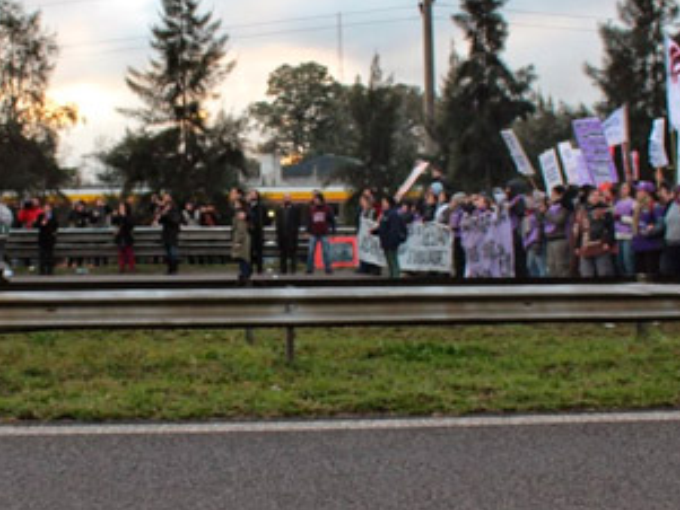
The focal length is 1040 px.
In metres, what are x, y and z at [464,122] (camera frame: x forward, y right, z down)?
(49.35, 5.75, -6.18)

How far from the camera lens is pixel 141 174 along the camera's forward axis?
112 feet

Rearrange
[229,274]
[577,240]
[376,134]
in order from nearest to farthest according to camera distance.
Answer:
1. [577,240]
2. [229,274]
3. [376,134]

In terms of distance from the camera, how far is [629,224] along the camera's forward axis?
47.5 feet

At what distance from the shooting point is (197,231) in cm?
2547

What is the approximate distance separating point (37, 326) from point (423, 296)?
283 centimetres

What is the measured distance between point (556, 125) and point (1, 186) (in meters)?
47.2

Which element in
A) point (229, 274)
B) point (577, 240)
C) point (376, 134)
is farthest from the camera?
point (376, 134)

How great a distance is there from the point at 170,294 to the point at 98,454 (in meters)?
2.45

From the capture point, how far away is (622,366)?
778 cm

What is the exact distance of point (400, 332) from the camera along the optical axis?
10.4 metres

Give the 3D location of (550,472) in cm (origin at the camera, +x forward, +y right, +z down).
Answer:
(489, 95, 99)

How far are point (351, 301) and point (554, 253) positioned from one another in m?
7.90

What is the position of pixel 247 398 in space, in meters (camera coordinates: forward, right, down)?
(6.44, -0.57, 0.89)

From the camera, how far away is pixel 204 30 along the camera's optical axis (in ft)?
117

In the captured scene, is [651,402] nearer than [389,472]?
No

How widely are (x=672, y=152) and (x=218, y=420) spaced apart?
49.5 m

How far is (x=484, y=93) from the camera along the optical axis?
49.2m

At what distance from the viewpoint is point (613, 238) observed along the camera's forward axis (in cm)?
1375

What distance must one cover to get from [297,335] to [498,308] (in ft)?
8.27

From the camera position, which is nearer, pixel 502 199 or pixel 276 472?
pixel 276 472

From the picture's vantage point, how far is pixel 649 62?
170ft

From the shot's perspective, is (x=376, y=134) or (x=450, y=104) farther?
(x=450, y=104)
